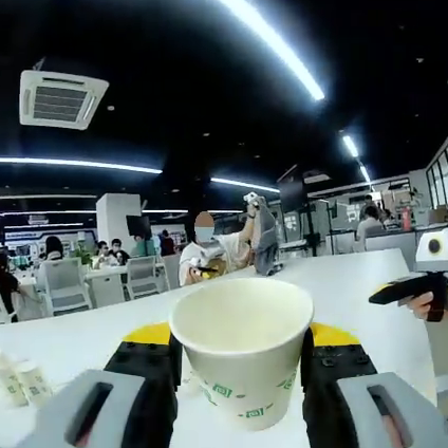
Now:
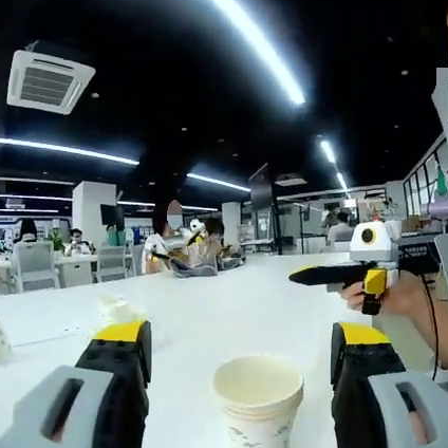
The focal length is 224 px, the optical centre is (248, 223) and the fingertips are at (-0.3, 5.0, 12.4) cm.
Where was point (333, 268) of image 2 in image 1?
[405, 283]
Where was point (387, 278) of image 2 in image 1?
out of view
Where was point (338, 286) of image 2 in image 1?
[408, 299]
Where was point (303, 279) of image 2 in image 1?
[383, 298]
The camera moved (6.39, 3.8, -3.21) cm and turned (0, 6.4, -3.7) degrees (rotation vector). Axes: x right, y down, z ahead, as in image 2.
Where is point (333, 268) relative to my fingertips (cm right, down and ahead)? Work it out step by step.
Match in image 1: (405, 283)
Lens distortion: too large to triangulate
Depth by eye ≈ 31.7 cm
Right of the camera ≈ 12.8 cm
Down from the camera ≈ 7.0 cm
From the fingertips = (right, down, depth) - fingertips = (12.8, 7.0, 31.7) - (-0.3, 5.0, 12.4) = (13.1, 2.0, 19.3) cm
If I closed now, would that point be between the fingertips? no
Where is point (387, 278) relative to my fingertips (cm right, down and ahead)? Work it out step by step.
Match in image 1: out of view, so can't triangulate
Depth by eye ≈ 23.1 cm
Right of the camera ≈ 17.1 cm
Down from the camera ≈ 6.8 cm
From the fingertips = (right, down, depth) - fingertips = (17.1, 6.8, 23.1) - (-0.3, 5.0, 12.4) = (17.4, 1.8, 10.7) cm
If I closed now, would that point be between the fingertips? no
